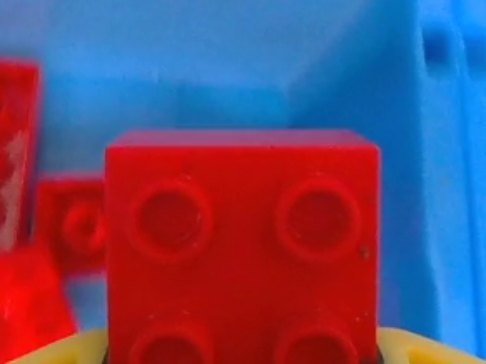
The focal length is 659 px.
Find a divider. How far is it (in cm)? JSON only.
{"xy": [446, 57], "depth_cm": 15.5}
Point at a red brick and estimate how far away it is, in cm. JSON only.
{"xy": [241, 259], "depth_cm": 7.2}
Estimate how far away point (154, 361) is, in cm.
7.2
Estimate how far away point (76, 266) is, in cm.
20.9
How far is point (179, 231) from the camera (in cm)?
7.2
